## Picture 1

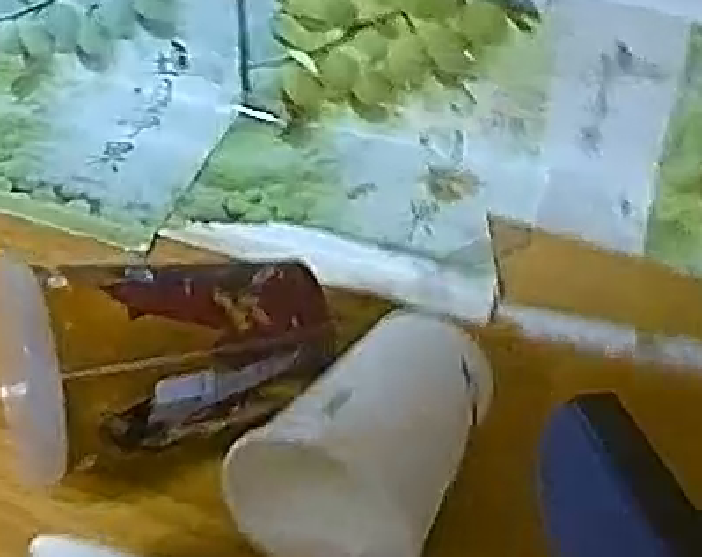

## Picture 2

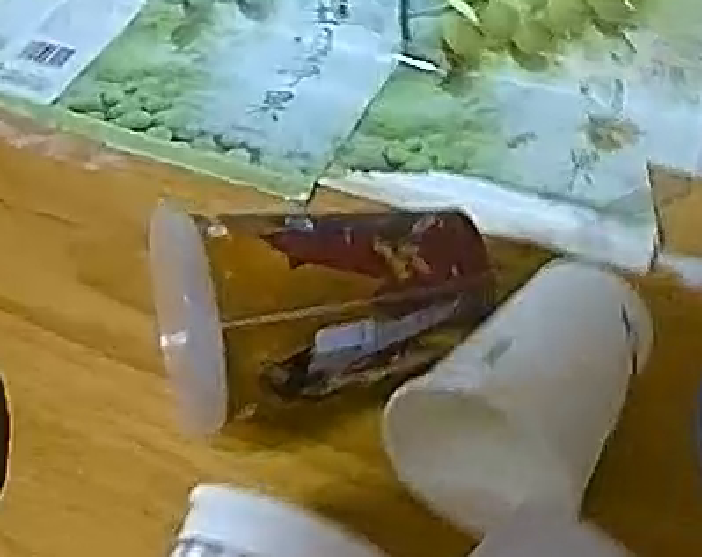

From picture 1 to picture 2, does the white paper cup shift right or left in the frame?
Right.
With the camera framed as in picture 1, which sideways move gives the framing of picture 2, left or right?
Left.
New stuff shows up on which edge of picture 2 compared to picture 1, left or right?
Left.
